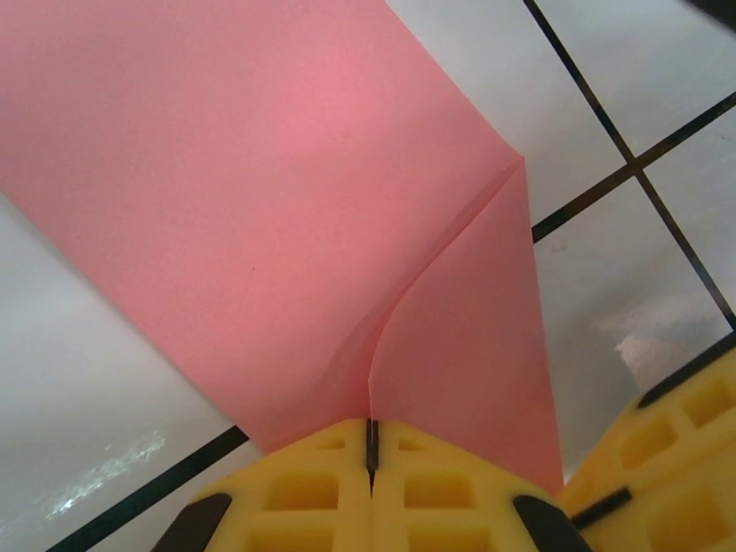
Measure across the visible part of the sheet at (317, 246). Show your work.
Actual size ~ 10.8 cm
Edges: (56, 246), (533, 246)
Size in pixels = 533 - 56 = 477 px
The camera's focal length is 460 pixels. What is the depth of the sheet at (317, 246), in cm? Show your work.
Distance from the camera = focal length * actual size / size in pixels = 460 * 10.8 / 477 = 10.4 cm
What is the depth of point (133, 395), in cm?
8.7
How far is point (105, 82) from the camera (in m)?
0.096
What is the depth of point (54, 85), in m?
0.093
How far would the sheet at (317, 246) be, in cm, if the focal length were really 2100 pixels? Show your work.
Distance from the camera = focal length * actual size / size in pixels = 2100 * 10.8 / 477 = 47.5 cm
